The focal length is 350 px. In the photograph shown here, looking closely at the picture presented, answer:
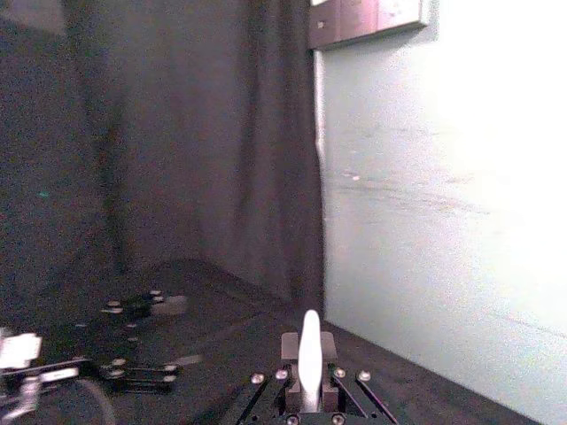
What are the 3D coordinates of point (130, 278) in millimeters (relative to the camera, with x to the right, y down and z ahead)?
(-330, 142, 753)

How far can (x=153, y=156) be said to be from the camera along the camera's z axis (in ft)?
2.463

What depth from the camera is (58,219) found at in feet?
2.207

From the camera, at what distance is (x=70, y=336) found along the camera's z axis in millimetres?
307

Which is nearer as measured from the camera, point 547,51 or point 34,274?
point 547,51

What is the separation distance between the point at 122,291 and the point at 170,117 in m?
0.375

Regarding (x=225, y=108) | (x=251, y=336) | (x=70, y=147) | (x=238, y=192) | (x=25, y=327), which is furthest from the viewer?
(x=238, y=192)

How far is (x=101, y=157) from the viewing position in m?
0.692

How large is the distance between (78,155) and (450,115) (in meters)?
0.709

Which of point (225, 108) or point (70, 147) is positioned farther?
point (225, 108)

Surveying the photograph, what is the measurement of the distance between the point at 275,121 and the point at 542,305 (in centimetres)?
64.6

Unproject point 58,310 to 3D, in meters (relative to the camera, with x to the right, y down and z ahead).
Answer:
(-0.412, 0.178, 0.632)

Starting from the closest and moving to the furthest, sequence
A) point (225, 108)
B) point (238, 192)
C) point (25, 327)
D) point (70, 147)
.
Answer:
point (25, 327), point (70, 147), point (225, 108), point (238, 192)

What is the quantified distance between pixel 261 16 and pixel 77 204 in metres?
0.561

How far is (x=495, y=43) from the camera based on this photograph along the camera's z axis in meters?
0.575

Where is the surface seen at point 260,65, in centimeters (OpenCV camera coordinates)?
(-5.3, -34.2, 80.1)

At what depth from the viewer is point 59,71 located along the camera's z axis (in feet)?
2.021

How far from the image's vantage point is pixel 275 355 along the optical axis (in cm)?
47.3

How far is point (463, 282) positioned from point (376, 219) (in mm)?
222

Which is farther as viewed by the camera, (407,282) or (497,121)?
(407,282)

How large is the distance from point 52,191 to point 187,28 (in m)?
0.419

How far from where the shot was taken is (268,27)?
78.2 centimetres

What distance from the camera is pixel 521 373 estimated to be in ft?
2.098
